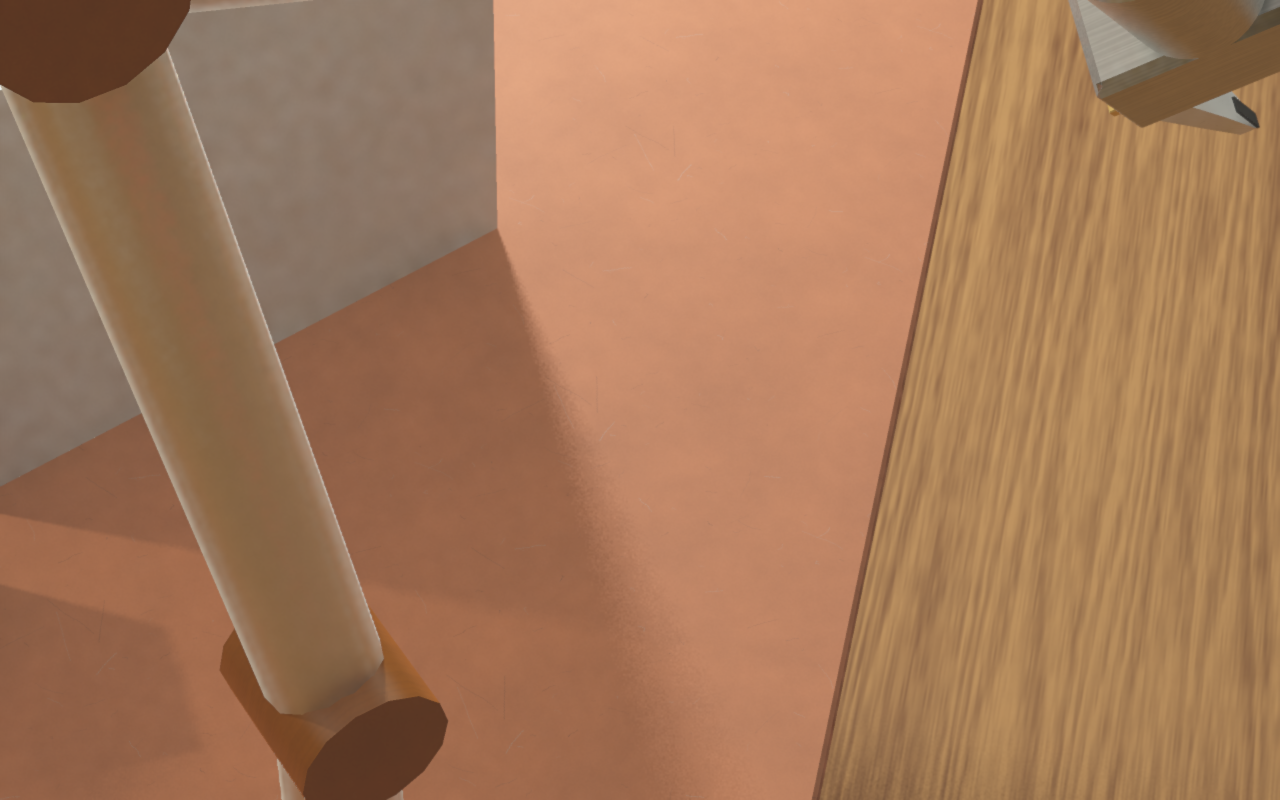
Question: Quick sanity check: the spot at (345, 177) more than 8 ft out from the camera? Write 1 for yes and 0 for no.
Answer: 0

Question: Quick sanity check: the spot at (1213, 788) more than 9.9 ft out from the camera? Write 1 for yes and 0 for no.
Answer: 0

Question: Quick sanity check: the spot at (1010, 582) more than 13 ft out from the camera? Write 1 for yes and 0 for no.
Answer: 0

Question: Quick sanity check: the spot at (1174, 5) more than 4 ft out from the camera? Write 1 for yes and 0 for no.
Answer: 0

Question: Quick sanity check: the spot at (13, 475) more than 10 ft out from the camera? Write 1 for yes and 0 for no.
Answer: 0

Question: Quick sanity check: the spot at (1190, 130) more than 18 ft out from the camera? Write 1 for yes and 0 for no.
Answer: 0

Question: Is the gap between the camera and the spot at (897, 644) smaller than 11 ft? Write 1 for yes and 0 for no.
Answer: 1

